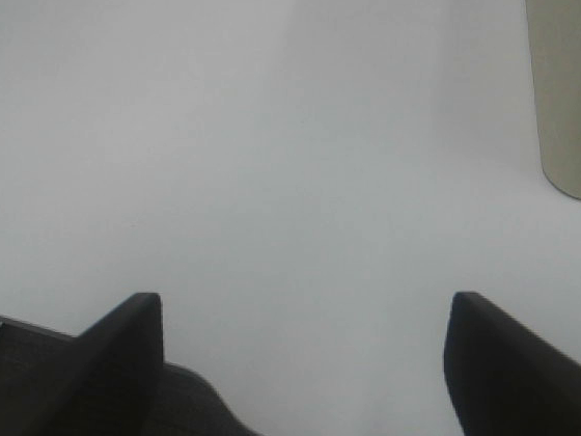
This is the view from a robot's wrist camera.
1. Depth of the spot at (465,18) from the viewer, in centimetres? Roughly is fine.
50 cm
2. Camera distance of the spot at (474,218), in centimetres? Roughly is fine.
38 cm
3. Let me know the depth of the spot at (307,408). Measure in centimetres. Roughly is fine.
31 cm
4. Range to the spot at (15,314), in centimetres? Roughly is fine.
35 cm
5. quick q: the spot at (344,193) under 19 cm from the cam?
no
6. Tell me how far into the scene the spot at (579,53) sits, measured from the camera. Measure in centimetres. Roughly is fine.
36 cm
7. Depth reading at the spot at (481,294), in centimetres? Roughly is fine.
35 cm
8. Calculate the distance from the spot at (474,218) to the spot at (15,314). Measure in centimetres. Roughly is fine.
32 cm
